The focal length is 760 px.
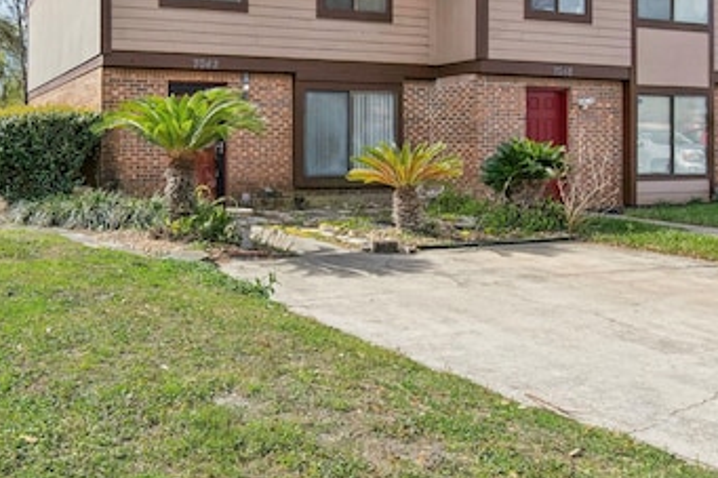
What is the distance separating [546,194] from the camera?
47.6 feet

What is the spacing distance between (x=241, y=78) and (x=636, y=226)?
689 centimetres

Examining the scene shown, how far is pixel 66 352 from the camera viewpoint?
434cm

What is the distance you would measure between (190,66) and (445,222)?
5.04 m

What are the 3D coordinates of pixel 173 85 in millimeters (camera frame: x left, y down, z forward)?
(3198, -2650, 12636)

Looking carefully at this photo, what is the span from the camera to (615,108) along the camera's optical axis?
617 inches

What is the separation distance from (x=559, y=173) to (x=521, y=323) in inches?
253

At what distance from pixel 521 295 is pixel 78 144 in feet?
25.1

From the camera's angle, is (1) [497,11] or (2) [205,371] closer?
(2) [205,371]

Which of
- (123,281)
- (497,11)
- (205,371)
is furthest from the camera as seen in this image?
(497,11)

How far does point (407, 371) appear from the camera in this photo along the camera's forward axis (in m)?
4.74

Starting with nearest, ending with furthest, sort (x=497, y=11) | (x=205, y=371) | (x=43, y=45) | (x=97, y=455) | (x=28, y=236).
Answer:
1. (x=97, y=455)
2. (x=205, y=371)
3. (x=28, y=236)
4. (x=497, y=11)
5. (x=43, y=45)

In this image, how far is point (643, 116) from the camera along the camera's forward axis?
52.2 feet

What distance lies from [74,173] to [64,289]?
6.73m

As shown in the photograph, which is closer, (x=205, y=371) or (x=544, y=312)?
(x=205, y=371)

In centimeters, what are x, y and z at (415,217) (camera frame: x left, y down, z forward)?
(-77, -32, 1101)

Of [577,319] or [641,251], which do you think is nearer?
[577,319]

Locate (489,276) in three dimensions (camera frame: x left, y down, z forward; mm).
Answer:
(-1349, 380, 8426)

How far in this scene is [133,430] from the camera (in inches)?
134

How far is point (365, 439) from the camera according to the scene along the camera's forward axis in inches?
142

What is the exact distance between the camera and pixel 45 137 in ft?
37.8

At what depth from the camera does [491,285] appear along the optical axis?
7.98 meters

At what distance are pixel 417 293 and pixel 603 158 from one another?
9.31 metres
